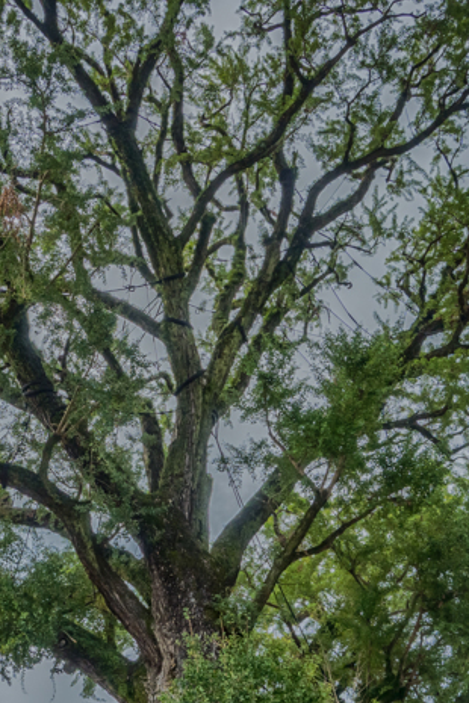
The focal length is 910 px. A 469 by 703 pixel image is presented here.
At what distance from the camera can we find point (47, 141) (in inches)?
466

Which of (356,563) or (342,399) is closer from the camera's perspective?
(342,399)

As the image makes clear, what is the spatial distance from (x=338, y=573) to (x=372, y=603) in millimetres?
1772

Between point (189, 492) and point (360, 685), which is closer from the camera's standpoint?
point (189, 492)

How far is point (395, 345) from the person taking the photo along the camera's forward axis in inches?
480

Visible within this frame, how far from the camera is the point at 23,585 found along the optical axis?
1125 cm

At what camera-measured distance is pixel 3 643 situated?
11.2m

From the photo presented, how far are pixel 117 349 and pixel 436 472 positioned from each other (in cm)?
441

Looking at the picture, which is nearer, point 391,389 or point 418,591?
point 391,389

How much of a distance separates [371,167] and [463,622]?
292 inches

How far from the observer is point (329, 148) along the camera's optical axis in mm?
15576

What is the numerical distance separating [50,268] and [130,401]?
1925mm

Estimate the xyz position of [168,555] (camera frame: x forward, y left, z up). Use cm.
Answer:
(1165, 85, -266)

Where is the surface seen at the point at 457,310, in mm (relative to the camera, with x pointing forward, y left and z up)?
(14944, -3441, 581)

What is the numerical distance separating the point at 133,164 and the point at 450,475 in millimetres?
6804

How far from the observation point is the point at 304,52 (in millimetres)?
14861

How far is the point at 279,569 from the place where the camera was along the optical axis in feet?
37.8

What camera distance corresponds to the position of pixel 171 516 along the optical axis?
12.0 metres

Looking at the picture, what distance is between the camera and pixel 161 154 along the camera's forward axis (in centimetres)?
1577

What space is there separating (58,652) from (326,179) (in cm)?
855

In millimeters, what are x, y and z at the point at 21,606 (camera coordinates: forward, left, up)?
(11054, 2677, -3232)
